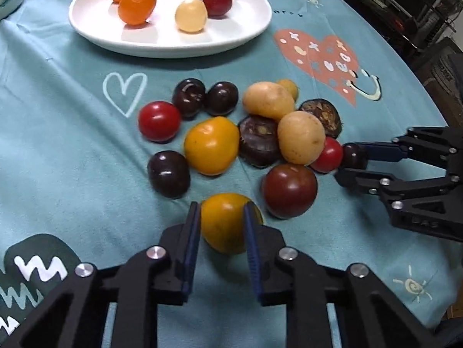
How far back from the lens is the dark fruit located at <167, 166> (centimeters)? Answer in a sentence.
The dark fruit located at <167, 166> sits 14.8 centimeters from the camera.

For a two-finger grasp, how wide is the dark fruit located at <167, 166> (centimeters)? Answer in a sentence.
Edge to edge, the dark fruit located at <167, 166> spans 2.6 centimeters.

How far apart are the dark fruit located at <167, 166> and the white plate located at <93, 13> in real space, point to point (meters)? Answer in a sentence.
The segment joining the dark fruit located at <167, 166> and the white plate located at <93, 13> has a length of 0.232 meters.

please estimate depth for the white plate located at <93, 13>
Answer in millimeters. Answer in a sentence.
Measured from the camera, the white plate located at <93, 13> is 229 millimeters away.

